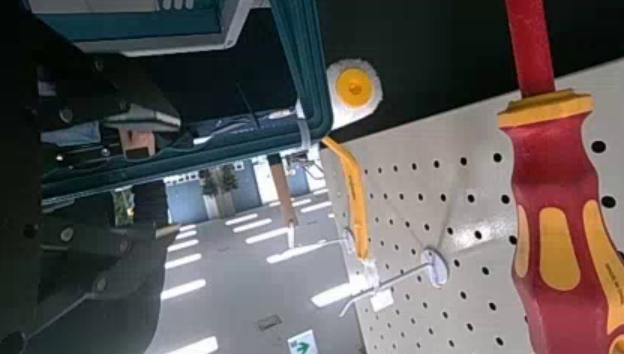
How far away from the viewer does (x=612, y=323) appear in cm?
9.8

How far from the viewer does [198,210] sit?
3737 mm

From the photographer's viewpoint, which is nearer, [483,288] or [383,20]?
[483,288]

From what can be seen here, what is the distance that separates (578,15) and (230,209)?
148.24 inches

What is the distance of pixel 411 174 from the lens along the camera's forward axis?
303 millimetres

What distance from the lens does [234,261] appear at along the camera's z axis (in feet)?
10.902

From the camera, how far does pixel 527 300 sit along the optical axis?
0.112 metres

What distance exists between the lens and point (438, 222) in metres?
0.284

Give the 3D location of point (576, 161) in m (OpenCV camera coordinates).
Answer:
(0.081, -0.005, 0.098)

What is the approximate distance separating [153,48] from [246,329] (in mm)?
2979

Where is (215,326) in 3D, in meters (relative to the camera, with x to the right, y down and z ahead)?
(-0.852, 1.318, 2.852)

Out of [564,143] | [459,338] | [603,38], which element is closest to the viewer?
[564,143]

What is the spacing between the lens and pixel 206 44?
0.289 metres

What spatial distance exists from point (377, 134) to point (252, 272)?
10.256 feet

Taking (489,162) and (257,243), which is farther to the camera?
(257,243)

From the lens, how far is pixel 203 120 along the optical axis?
4.777ft

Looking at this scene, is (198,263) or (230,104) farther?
(198,263)

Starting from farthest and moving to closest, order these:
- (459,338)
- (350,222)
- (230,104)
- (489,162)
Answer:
(230,104), (350,222), (459,338), (489,162)

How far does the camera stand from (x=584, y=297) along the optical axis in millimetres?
97

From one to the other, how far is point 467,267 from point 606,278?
0.583 ft

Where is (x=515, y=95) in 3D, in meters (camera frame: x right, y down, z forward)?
(0.124, -0.050, 0.196)

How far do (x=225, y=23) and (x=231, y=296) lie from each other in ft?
10.249

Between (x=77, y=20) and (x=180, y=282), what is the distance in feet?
10.792
